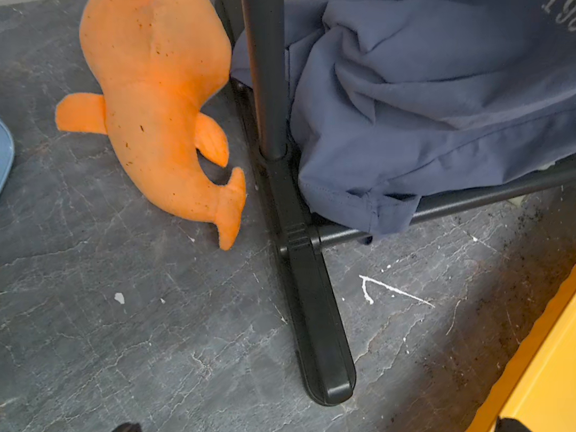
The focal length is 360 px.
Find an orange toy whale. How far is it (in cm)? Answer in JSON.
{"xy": [152, 33], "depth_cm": 27.0}
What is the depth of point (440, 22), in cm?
25.6
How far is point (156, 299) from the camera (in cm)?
29.2
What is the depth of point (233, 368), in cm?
28.0
